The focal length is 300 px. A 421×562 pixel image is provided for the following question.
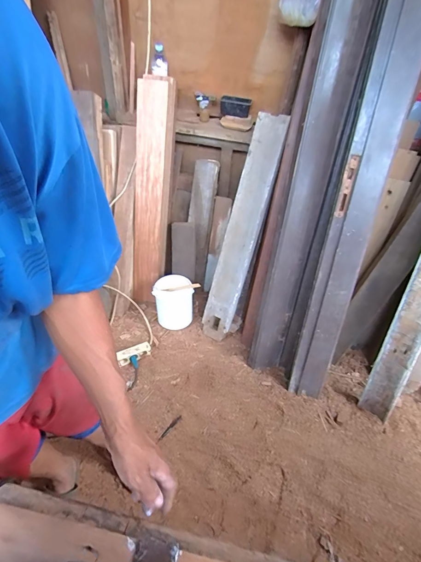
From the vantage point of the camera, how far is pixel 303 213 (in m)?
1.107

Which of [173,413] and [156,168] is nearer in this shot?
[173,413]

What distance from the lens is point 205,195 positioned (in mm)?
1477

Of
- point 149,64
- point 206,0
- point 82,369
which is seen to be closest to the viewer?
point 82,369

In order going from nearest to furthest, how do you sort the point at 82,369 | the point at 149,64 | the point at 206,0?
the point at 82,369, the point at 206,0, the point at 149,64

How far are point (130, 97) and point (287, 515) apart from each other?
5.681 ft

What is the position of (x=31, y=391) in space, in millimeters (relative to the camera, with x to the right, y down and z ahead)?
(-306, 188, 514)

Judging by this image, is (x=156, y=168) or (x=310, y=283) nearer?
(x=310, y=283)

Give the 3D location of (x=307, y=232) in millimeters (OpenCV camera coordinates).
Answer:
(364, -180, 1122)

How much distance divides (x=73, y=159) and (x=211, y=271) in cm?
140.5

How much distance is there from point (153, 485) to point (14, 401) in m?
0.259

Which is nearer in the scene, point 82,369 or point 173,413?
point 82,369

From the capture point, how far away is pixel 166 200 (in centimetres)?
142.8

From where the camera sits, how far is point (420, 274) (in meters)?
1.038

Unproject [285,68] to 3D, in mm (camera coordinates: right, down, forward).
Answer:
(293, -824, 1168)

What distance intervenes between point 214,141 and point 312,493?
1483 millimetres

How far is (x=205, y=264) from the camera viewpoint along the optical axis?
5.390 ft

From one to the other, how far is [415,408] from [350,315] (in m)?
0.462

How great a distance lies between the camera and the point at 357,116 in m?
0.897

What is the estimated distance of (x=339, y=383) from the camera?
136.5 centimetres

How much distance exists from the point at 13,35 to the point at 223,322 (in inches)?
50.45

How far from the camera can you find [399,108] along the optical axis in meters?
0.824

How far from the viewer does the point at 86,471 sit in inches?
41.30
